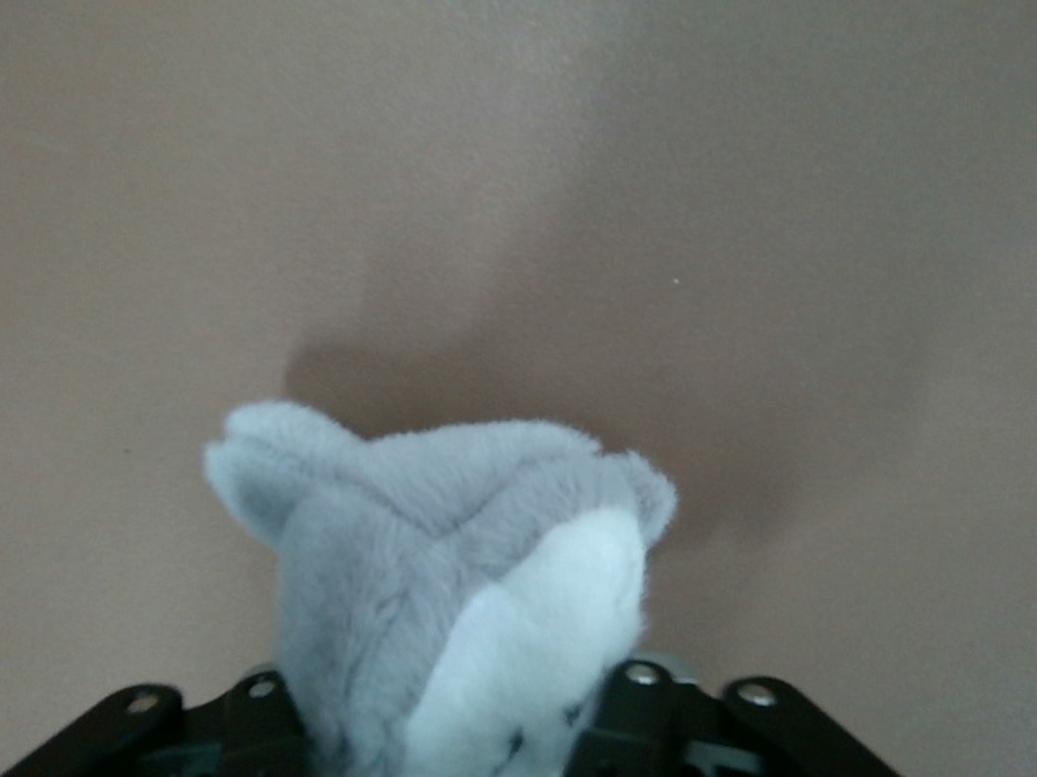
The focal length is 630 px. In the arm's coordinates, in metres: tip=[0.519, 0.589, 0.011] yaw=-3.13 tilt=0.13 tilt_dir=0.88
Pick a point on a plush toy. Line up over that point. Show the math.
Plush toy: pixel (456, 585)
Spot straight below the gripper: (484, 602)
Offset right in the image ≈ 0.000 m
Offset up in the image ≈ 0.029 m
Image right, in the arm's axes = (cos(yaw), sin(yaw)) = (cos(-3.13), sin(-3.13)) = (-1.000, -0.012)
Image up, in the arm's axes = (-sin(yaw), cos(yaw)) = (0.012, -1.000)
Move = offset right × image right + offset up × image up = 0.000 × (-1.000, -0.012) + 0.029 × (0.012, -1.000) = (0.000, -0.029) m
Goal = tip + move = (0.519, 0.589) + (0.000, -0.029) = (0.519, 0.560) m
Length of the move = √(0.000² + (-0.029)²) = 0.029 m
Lined up already (within 0.02 m)? 0.029 ≥ 0.02, so no
